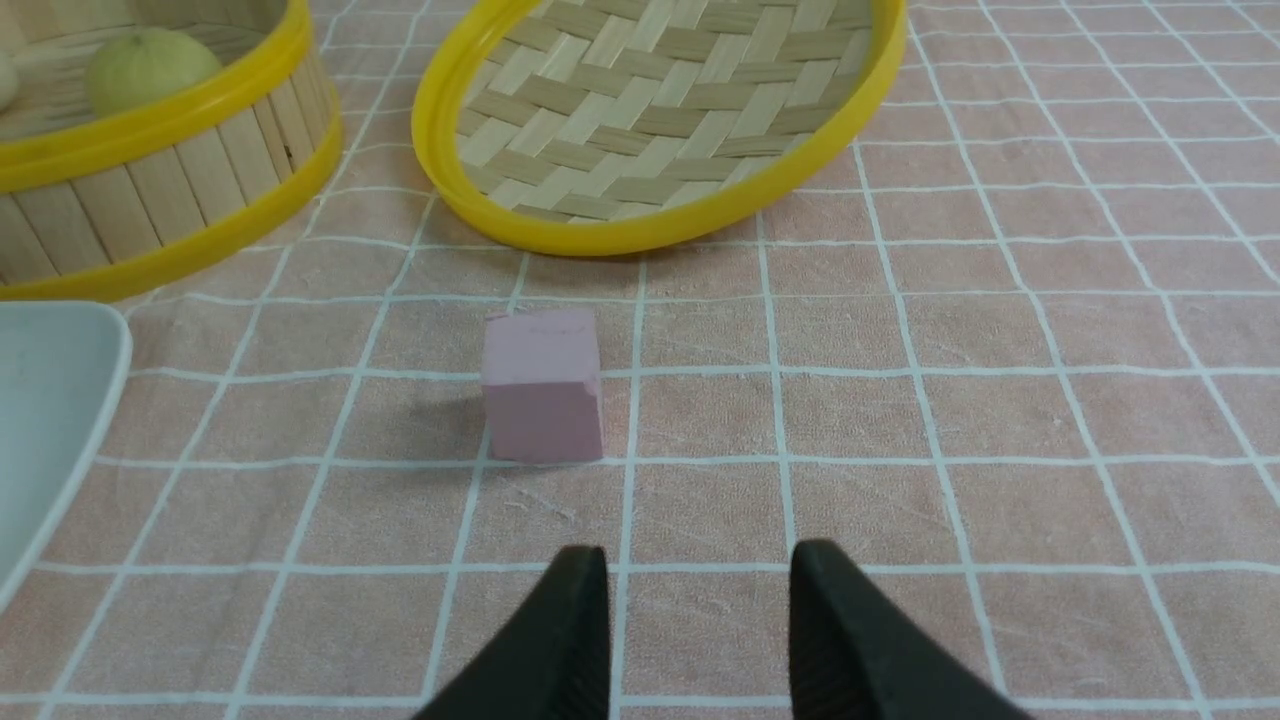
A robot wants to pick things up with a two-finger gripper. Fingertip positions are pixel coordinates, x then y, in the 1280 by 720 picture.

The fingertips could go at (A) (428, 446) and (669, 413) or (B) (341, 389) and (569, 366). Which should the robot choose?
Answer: A

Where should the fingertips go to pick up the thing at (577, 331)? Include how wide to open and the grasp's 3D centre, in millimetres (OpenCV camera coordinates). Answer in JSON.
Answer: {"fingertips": [[462, 411], [637, 401]], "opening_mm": 56, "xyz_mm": [-35, 9, 289]}

